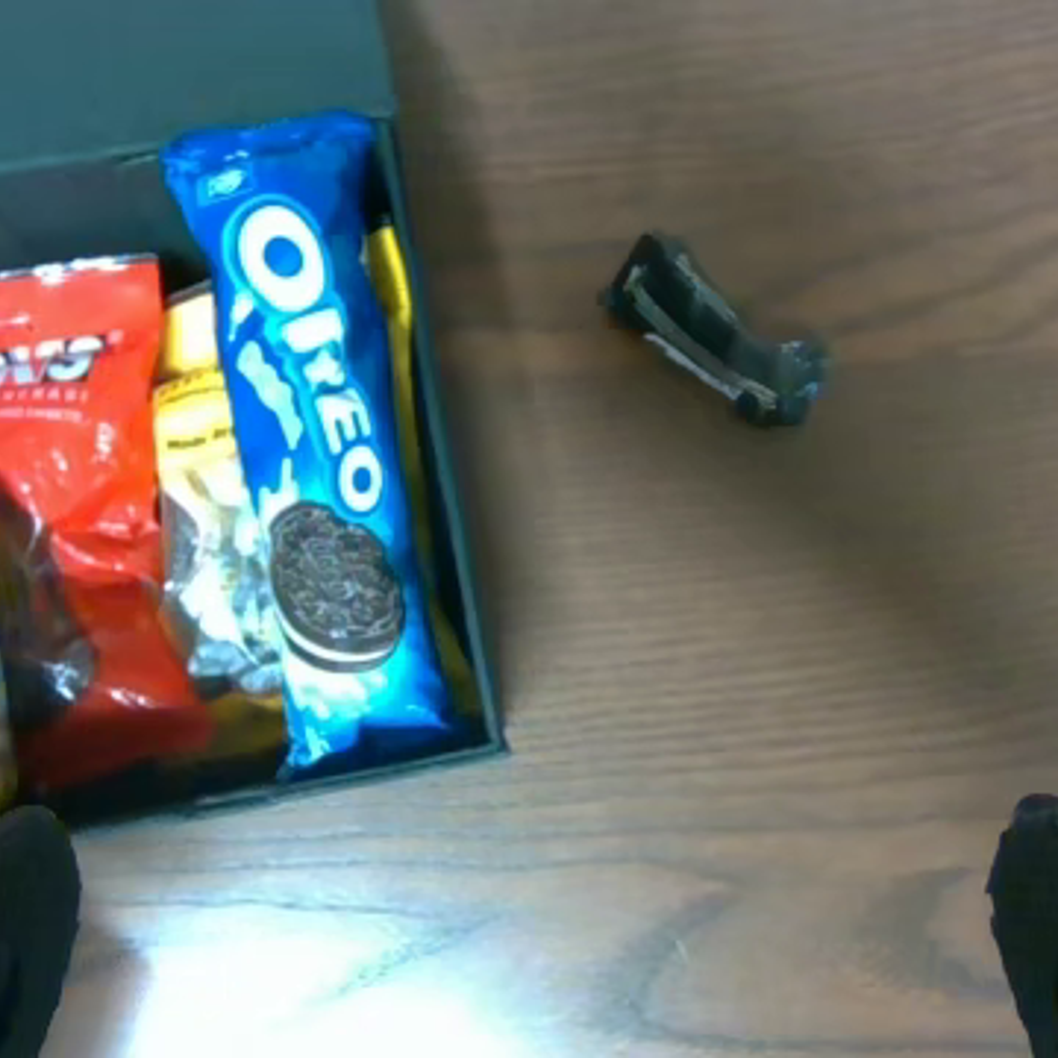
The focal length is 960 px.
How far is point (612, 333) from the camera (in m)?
0.347
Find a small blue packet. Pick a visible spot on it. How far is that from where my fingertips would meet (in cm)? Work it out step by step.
Where the fingertips would meet: at (523, 874), depth ≈ 9.5 cm
Small blue packet: at (271, 177), depth ≈ 25.3 cm
Ahead = object depth - fingertip depth = 25.3 - 9.5 = 15.8 cm
Right of the fingertips ≈ -6.7 cm
Down from the fingertips ≈ -12.7 cm
Straight-line distance = √(ahead² + right² + down²) = √(15.8² + (-6.7)² + (-12.7)²) = 21.3 cm
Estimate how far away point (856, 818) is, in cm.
32.2
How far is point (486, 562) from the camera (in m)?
0.330
